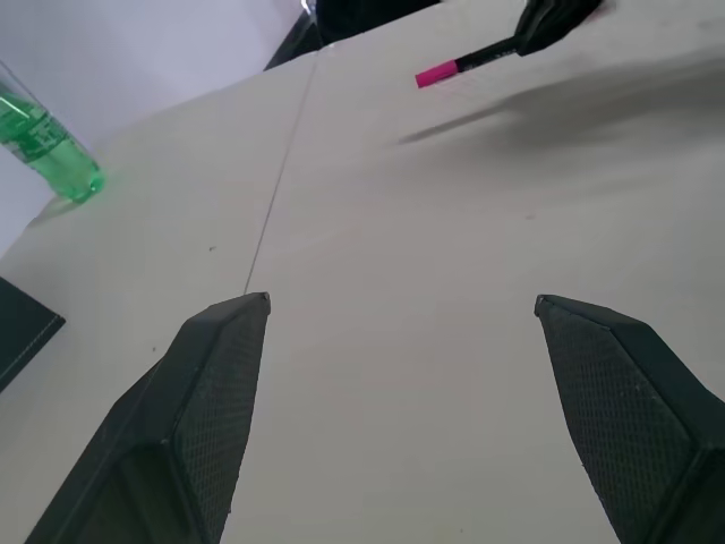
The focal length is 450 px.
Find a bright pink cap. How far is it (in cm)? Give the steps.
Position in the image: (432, 76)
Edge pixels: (417, 83), (456, 65)
Size in pixels = sqrt((456 - 417)^2 + (83 - 65)^2) = 43 px
Physical size ≈ 3.3 cm
Distance = focal length * physical size / size in pixels = 450 * 3.3 / 43 = 34.5 cm
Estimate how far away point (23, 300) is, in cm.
39.0
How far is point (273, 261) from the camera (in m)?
0.34
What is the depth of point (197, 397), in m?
0.06
